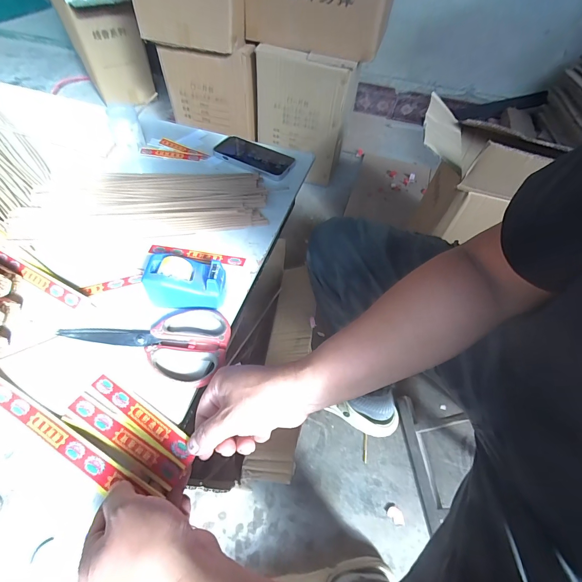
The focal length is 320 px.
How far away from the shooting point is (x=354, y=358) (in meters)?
0.306

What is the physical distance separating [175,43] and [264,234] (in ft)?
3.070

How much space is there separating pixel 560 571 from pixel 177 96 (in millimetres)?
1472

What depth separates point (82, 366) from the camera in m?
0.371

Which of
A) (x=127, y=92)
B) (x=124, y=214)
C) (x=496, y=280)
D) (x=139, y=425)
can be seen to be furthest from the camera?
(x=127, y=92)

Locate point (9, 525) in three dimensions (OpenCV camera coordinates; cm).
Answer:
(-25.2, 21.0, 28.5)

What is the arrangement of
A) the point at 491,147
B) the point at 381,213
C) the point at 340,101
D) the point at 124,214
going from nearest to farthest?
the point at 124,214 → the point at 491,147 → the point at 340,101 → the point at 381,213

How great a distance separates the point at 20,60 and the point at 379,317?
104.75 inches

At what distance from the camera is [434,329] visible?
31.3 cm

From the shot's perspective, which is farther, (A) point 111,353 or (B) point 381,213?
(B) point 381,213

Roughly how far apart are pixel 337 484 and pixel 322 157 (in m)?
1.092

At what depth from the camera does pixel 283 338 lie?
24.14 inches

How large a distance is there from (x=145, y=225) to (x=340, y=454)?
2.081 feet

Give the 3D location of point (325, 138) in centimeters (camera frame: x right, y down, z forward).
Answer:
(12.9, -56.5, 117.9)

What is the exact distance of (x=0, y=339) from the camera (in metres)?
0.369

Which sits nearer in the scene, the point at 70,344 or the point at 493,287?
the point at 493,287

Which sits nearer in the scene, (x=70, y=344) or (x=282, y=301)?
(x=70, y=344)

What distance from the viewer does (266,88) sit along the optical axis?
1.042 meters

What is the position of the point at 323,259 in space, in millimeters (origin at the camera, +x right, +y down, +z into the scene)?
(51, -49, 499)

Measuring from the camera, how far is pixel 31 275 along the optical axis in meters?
0.432

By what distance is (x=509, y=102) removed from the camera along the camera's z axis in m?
1.436

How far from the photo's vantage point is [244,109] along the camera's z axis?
1153mm

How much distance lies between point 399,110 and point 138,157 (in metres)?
1.414
